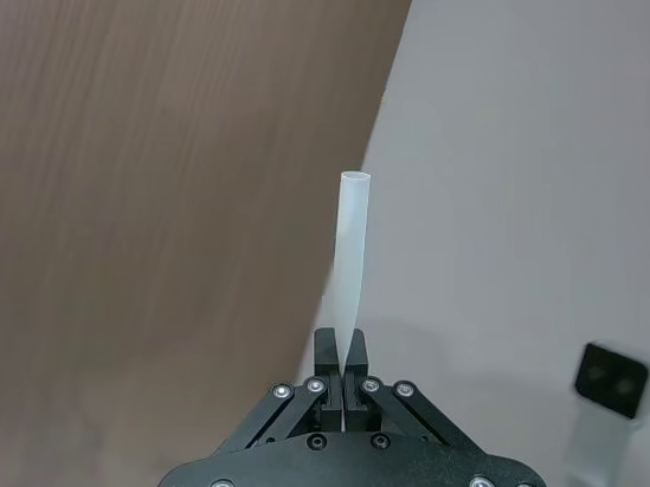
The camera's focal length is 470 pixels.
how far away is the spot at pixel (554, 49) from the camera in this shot 0.673 metres
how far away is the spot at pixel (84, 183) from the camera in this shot 0.341 metres
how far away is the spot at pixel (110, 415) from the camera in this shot 0.442 metres
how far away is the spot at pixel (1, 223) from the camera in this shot 0.293 metres
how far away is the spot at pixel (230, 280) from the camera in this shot 0.564 metres
